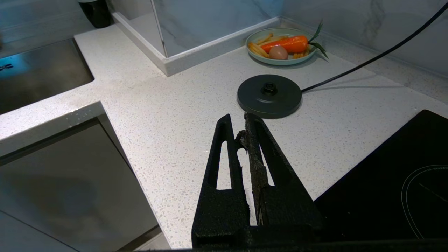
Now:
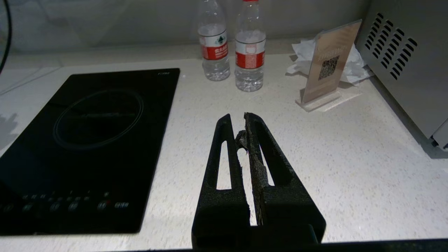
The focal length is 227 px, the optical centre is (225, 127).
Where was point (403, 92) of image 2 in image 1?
out of view
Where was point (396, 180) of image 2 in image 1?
out of view
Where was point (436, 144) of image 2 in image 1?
out of view
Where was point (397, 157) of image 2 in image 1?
out of view
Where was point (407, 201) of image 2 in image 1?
out of view
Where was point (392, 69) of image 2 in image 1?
out of view
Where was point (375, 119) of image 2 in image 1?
out of view
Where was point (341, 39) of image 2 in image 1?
out of view
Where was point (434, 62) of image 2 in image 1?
out of view
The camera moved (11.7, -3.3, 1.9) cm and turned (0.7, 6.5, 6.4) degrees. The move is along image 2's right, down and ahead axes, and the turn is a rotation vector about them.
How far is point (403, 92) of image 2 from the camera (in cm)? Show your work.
In image 1: out of view, so can't triangulate
Depth by eye ≈ 42.7 cm
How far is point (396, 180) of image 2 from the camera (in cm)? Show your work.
In image 1: out of view, so can't triangulate
Depth by eye ≈ 35.3 cm
